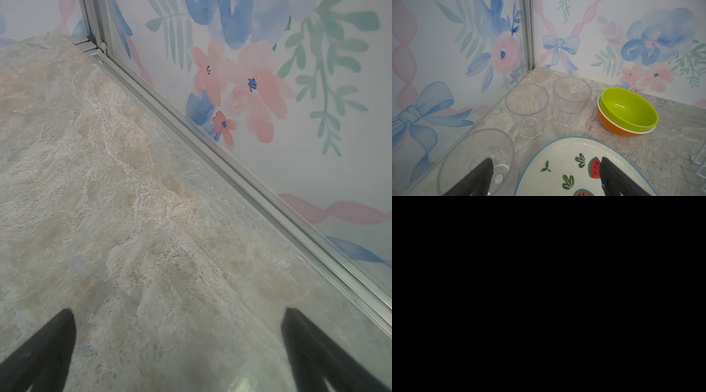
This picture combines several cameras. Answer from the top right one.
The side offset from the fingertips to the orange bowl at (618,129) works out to 14 centimetres right.
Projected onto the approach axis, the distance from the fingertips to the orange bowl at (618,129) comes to 11 centimetres.
